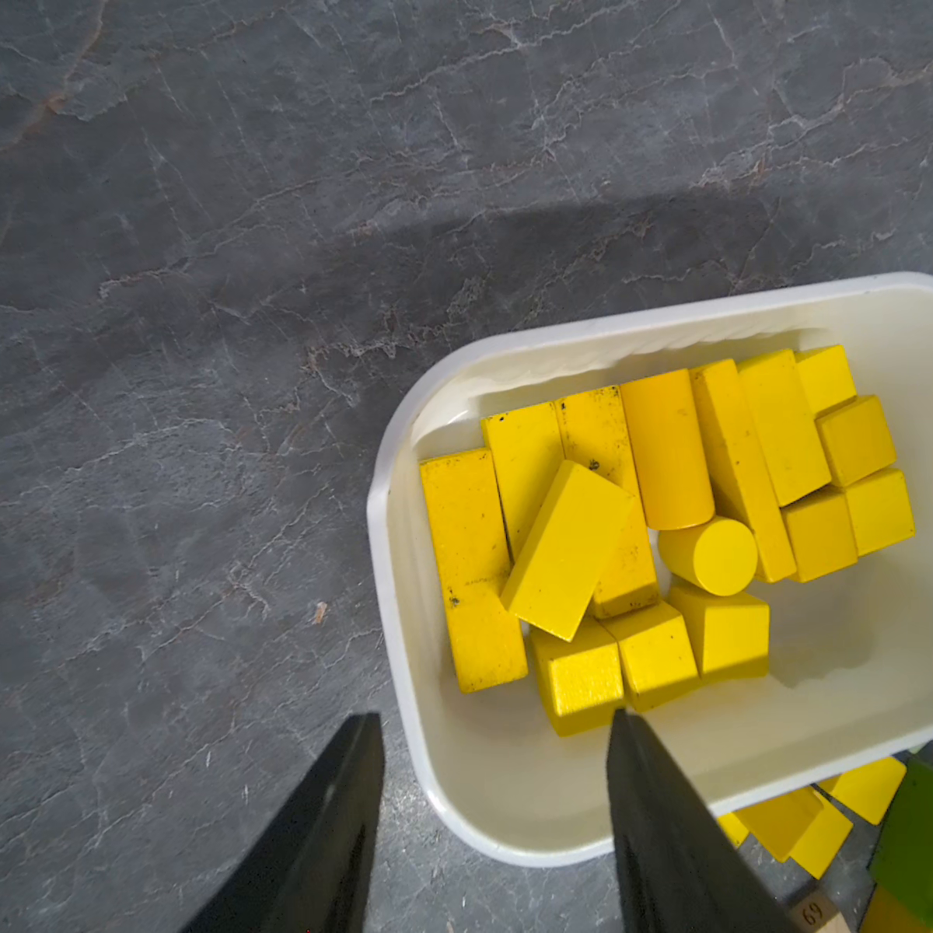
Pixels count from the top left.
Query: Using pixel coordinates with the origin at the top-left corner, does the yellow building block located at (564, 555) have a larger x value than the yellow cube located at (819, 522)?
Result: no
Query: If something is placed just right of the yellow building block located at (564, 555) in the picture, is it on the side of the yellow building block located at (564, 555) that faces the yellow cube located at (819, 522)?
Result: yes
